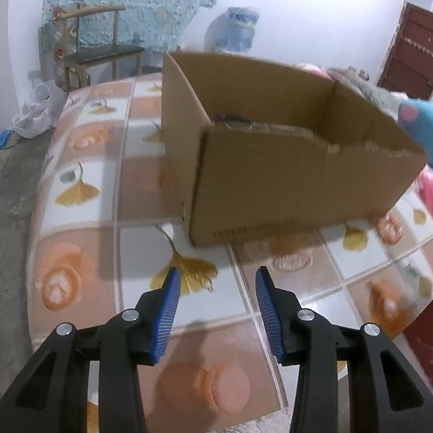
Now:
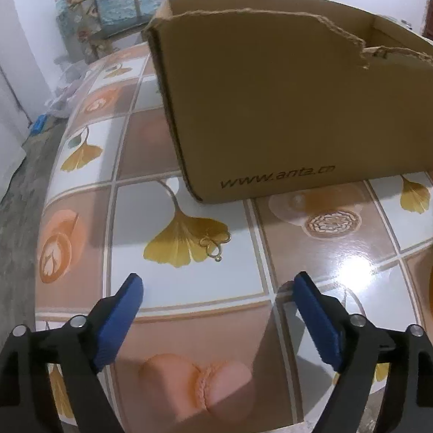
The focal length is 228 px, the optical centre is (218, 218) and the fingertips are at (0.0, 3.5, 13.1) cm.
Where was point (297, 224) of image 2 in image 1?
[265, 263]
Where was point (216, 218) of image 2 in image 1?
[206, 258]
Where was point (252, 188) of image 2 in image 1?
[233, 236]
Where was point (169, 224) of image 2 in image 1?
[169, 262]
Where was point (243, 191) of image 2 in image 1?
[225, 238]
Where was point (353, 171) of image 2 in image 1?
[308, 222]
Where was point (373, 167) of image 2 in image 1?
[324, 217]
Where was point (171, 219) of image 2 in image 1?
[170, 258]
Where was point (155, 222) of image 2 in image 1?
[157, 261]
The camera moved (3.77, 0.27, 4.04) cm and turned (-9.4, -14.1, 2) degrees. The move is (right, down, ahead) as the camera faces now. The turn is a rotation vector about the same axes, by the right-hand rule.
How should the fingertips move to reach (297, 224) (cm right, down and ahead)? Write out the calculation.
Match in image 1: (265, 263)
Lens distortion: small
Corrected for the turn = (265, 263) rotated by (9.4, 14.1, -2) degrees = (328, 224)
Shift in x = 328 − 297 = 31 px
Pixels from centre = 328 − 218 = 110 px
Depth = (focal length × move right − pixels from centre × move ahead) ÷ shift = (228 × 3.77 − 110 × 4.04) ÷ 31 = (859.56 − 444.4) ÷ 31 = 415.16 ÷ 31 = 13.4 cm
Right of the camera ≈ 4.8 cm
Down from the camera ≈ 0.4 cm
From the fingertips = (right, down, depth) − fingertips = (4.8, 0.4, 13.4) − (0.0, 3.5, 13.1) = (4.8, -3.1, 0.3) cm
Between the fingers? no
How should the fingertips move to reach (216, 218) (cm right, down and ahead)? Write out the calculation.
Match in image 1: (206, 258)
Lens distortion: small
Corrected for the turn = (206, 258) rotated by (9.4, 14.1, -2) degrees = (263, 220)
Shift in x = 263 − 216 = 47 px
Pixels from centre = 263 − 218 = 45 px
Depth = (focal length × move right − pixels from centre × move ahead) ÷ shift = (228 × 3.77 − 45 × 4.04) ÷ 47 = (859.56 − 181.8) ÷ 47 = 677.76 ÷ 47 = 14.4 cm
Right of the camera = (x − centre x) × depth ÷ focal length = (216 − 218) × 14.4 ÷ 228 = -0.1 cm
Down from the camera = (y − centre y) × depth ÷ focal length = (218 − 218) × 14.4 ÷ 228 = 0.0 cm
From the fingertips = (right, down, depth) − fingertips = (-0.1, 0.0, 14.4) − (0.0, 3.5, 13.1) = (-0.1, -3.5, 1.3) cm
Between the fingers? no
